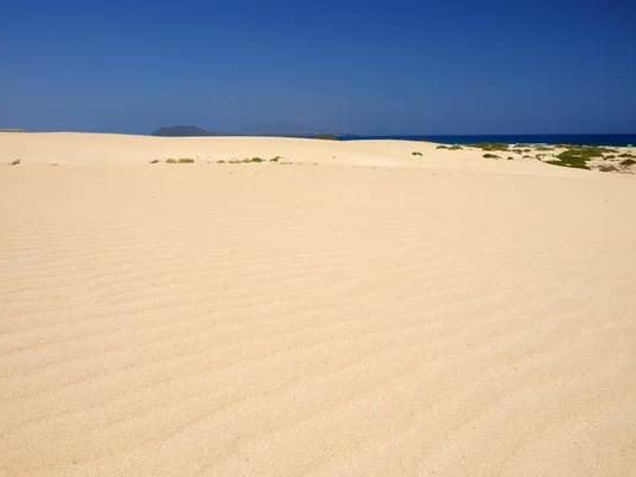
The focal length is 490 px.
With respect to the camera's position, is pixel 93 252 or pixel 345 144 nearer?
pixel 93 252

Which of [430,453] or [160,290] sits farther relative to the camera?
[160,290]

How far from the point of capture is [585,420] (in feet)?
6.54

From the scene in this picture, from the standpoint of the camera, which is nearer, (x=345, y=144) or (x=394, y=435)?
(x=394, y=435)

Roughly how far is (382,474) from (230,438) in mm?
568

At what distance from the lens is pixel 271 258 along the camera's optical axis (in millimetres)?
4200

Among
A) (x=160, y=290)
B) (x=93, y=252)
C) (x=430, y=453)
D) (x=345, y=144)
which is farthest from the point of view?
(x=345, y=144)

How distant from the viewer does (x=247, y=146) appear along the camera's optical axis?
81.3 ft

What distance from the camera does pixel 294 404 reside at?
6.71 feet

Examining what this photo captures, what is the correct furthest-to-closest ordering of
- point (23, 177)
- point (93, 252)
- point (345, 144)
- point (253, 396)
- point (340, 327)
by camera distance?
point (345, 144), point (23, 177), point (93, 252), point (340, 327), point (253, 396)

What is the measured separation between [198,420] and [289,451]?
1.31 feet

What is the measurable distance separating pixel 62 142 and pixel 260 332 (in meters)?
22.8

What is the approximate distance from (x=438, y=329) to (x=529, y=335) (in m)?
0.49

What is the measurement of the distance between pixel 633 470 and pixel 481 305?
1.48 metres

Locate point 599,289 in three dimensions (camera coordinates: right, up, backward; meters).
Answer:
(2.03, -0.37, -3.58)

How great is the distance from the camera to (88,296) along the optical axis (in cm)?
316

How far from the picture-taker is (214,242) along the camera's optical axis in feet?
15.5

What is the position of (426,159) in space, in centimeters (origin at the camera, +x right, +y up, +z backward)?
(472, 346, -2150)

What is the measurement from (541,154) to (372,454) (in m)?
27.5

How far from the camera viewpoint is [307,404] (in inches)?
80.6

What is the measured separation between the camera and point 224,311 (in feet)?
9.72

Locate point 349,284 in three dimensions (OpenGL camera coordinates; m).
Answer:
(0.22, -0.33, -3.54)

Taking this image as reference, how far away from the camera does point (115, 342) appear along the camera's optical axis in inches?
99.4
